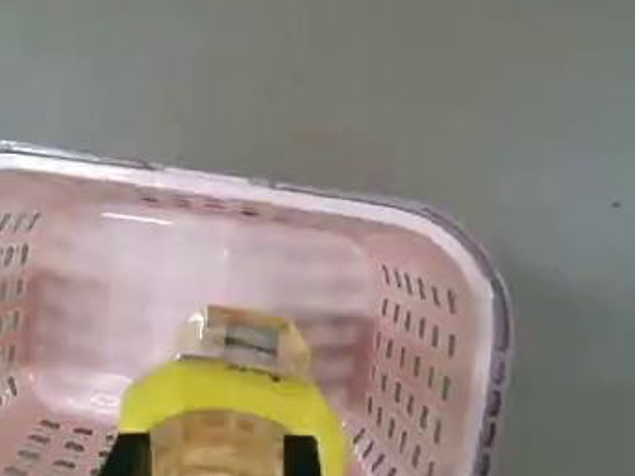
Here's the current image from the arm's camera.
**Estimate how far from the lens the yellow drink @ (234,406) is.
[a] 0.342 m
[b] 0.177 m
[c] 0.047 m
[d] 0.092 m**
[b]

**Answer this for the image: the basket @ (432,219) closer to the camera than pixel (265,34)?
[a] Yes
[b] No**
[a]

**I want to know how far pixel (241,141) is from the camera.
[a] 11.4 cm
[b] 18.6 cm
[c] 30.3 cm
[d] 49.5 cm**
[d]

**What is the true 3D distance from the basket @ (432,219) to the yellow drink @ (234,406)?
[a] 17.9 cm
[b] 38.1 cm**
[a]

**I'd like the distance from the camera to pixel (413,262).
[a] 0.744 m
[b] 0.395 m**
[b]

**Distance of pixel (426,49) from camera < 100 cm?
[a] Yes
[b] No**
[a]

